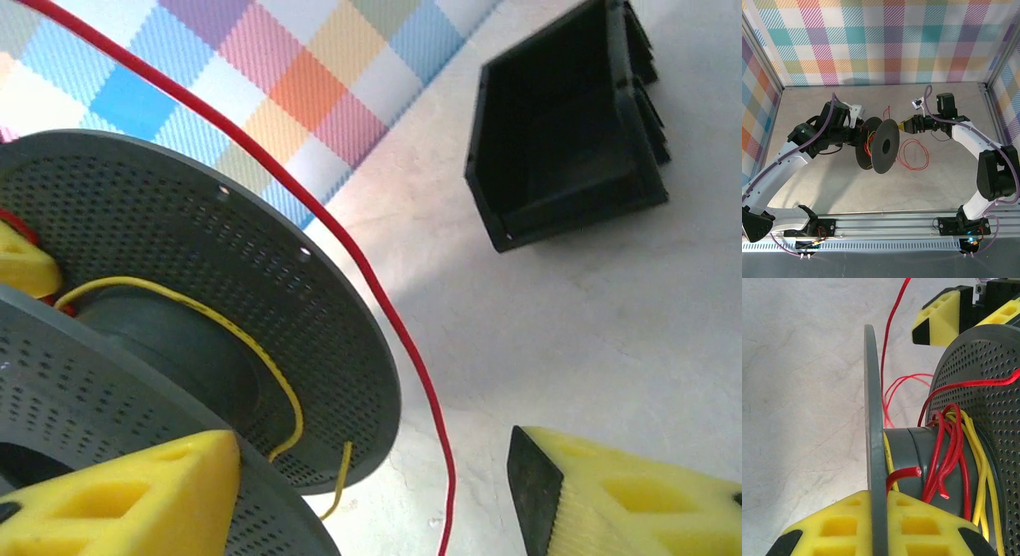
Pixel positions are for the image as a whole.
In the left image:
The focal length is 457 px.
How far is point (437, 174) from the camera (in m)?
0.531
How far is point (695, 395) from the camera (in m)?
0.238
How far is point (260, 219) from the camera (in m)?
0.132
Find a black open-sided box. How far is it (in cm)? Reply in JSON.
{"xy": [568, 128], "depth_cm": 40.7}
